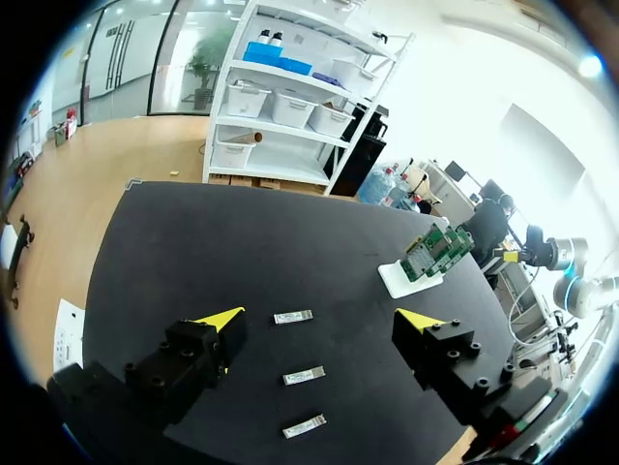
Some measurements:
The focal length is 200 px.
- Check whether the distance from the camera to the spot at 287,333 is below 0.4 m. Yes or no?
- Yes.
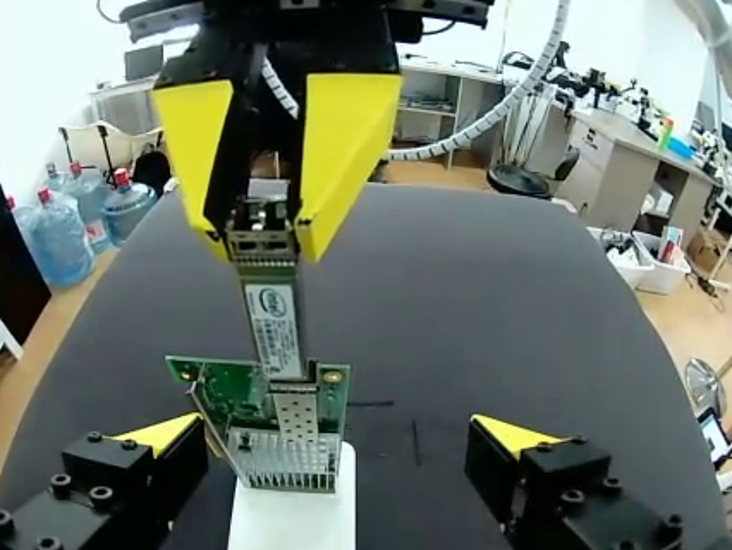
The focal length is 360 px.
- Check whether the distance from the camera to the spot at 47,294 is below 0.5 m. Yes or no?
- No.
